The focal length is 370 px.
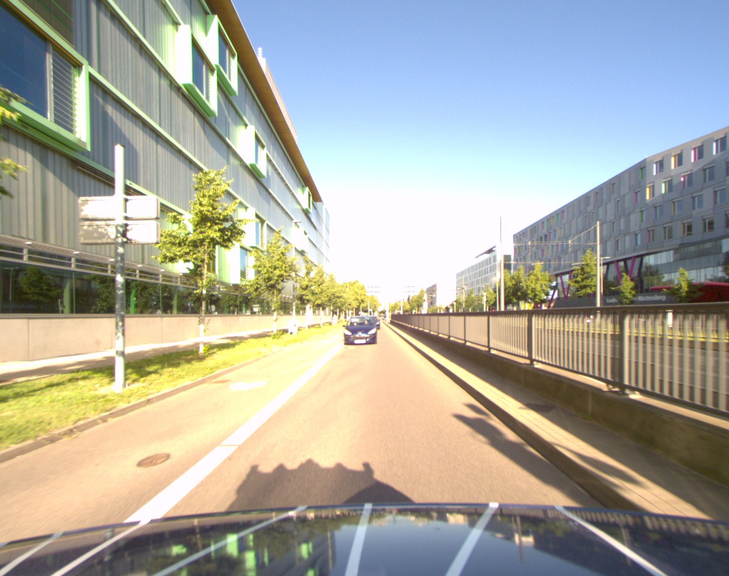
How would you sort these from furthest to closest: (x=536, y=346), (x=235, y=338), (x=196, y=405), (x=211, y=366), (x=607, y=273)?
(x=607, y=273) > (x=235, y=338) > (x=211, y=366) > (x=196, y=405) > (x=536, y=346)

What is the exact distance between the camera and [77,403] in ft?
23.0

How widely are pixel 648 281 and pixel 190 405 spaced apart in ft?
257

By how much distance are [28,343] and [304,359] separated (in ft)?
28.8

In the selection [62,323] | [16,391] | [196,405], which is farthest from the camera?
[62,323]

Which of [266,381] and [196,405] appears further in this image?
[266,381]

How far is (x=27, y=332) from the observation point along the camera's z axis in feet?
39.1

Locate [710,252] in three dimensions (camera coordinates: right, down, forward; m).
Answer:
(48.88, -4.77, 52.49)

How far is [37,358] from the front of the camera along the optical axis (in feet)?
39.9

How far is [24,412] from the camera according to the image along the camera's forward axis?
6515 millimetres

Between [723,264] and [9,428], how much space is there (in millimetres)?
70588

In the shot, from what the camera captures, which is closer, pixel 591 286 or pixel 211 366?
pixel 211 366

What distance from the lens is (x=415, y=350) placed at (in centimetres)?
1579

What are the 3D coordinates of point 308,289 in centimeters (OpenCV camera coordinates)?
(-519, 28, 3426)

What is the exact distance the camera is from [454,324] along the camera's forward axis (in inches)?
516

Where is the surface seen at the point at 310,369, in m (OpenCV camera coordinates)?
(-1.73, 2.62, 11.62)

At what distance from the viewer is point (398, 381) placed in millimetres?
8891

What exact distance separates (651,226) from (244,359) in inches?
2899

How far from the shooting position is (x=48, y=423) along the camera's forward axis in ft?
18.7

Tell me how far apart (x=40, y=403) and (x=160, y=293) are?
65.0 ft

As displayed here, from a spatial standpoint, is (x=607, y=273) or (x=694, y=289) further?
(x=607, y=273)

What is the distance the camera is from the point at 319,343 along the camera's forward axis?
22.2 m

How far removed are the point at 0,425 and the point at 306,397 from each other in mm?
4884
